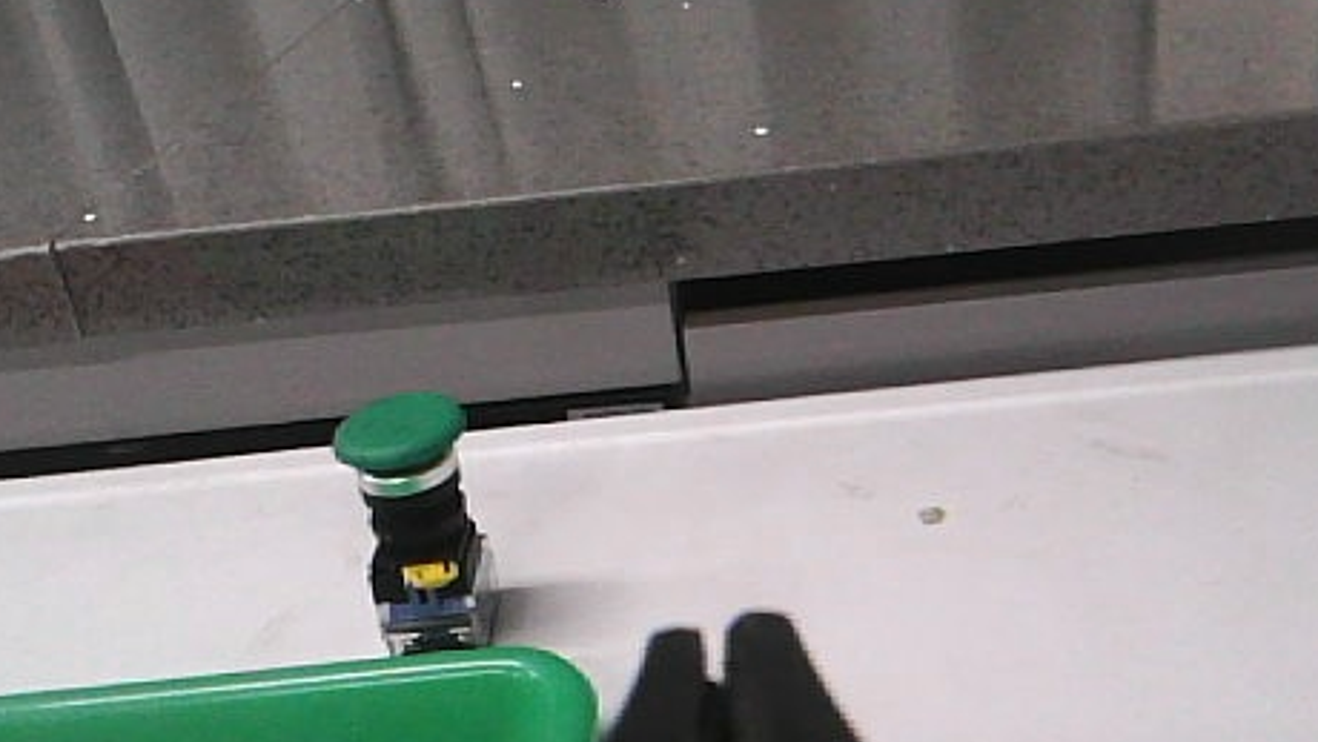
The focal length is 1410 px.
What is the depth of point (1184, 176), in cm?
51.1
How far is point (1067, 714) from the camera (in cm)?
38.2
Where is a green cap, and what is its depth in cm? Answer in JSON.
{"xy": [402, 434], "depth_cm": 40.1}
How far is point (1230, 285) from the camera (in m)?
0.55
